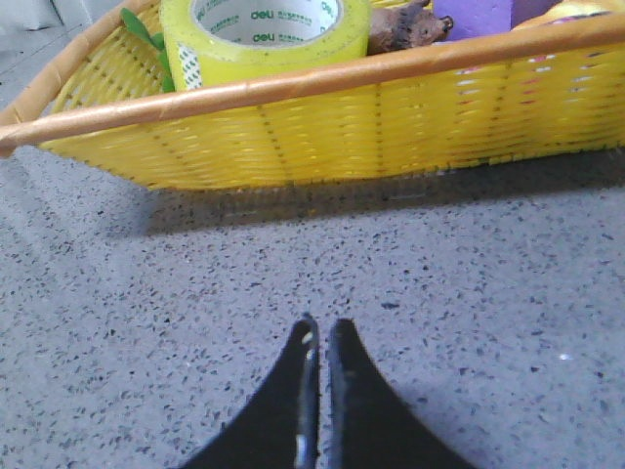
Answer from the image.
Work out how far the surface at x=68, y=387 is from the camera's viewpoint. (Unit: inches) 6.8
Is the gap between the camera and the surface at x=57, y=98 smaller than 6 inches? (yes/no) No.
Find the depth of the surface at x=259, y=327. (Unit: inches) 7.0
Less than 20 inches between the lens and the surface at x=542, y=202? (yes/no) Yes.
